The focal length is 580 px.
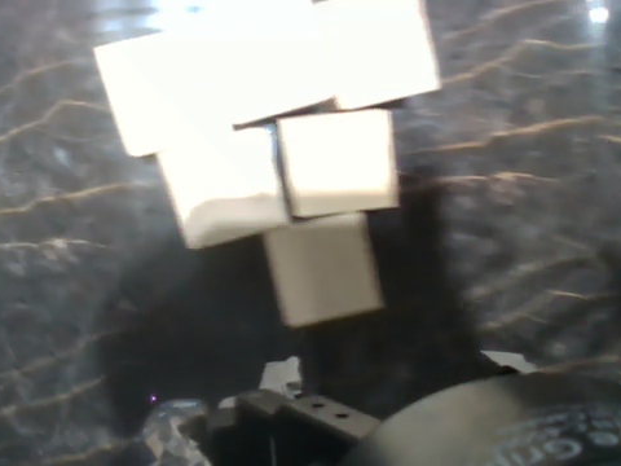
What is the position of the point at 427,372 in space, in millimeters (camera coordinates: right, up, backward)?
(71, -85, -360)

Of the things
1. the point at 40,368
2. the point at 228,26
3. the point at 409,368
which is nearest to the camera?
the point at 228,26

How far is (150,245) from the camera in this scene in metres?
0.325

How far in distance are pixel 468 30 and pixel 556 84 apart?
0.199 feet

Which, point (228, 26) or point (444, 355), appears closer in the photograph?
point (228, 26)

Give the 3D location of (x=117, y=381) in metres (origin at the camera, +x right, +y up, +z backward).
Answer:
(-0.112, -0.086, -0.334)

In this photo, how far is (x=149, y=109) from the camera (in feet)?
0.879

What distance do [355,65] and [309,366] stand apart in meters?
0.176

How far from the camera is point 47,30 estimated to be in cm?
30.0

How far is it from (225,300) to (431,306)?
123 mm

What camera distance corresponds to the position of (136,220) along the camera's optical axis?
1.055ft

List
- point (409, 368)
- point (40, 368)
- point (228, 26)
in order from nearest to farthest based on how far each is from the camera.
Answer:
1. point (228, 26)
2. point (40, 368)
3. point (409, 368)

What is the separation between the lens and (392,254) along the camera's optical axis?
1.134 feet

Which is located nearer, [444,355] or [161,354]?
[161,354]

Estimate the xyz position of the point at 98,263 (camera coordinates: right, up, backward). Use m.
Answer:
(-0.118, -0.017, -0.322)

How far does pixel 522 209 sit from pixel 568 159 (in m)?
0.039

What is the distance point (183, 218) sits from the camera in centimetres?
27.7

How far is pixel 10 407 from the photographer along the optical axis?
1.077 ft

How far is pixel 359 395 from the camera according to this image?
356 mm

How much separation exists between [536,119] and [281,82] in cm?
16.0

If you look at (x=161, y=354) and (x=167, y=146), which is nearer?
(x=167, y=146)

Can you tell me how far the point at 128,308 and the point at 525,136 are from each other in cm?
24.8

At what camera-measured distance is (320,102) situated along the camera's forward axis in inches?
11.07
